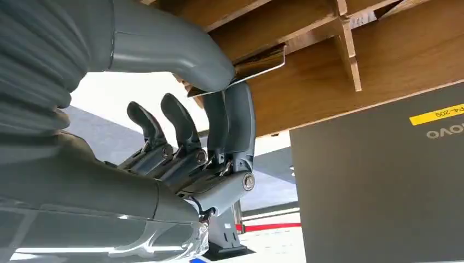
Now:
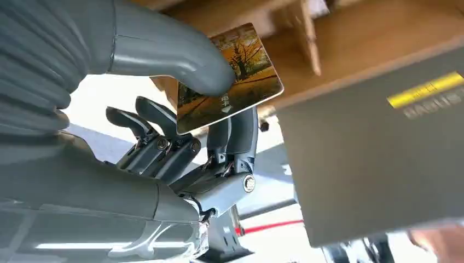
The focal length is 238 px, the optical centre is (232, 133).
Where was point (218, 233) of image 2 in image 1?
[218, 228]
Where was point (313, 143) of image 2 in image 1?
[322, 154]
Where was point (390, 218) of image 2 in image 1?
[398, 245]
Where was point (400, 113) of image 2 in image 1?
[421, 132]
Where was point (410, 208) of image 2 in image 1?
[421, 238]
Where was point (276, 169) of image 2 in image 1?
[284, 169]
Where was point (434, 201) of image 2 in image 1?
[450, 234]
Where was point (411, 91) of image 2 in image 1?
[437, 111]
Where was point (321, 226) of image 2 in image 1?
[321, 244]
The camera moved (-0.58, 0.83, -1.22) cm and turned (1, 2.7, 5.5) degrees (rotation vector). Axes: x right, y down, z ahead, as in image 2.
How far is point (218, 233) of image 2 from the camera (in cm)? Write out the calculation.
Same point in image 1: (218, 228)
Lens distortion: small
Corrected for the turn = (218, 228) rotated by (-1, -2.7, -5.5) degrees = (216, 235)
Parallax in x = 216 − 218 = -2 px, too small to triangulate
Depth by eye ≈ 140.6 cm
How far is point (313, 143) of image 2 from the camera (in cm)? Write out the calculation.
Same point in image 1: (322, 154)
Lens distortion: small
Corrected for the turn = (322, 154) rotated by (-1, -2.7, -5.5) degrees = (311, 150)
Parallax in y = 150 − 143 = 7 px, too small to triangulate
Depth by eye ≈ 32.1 cm
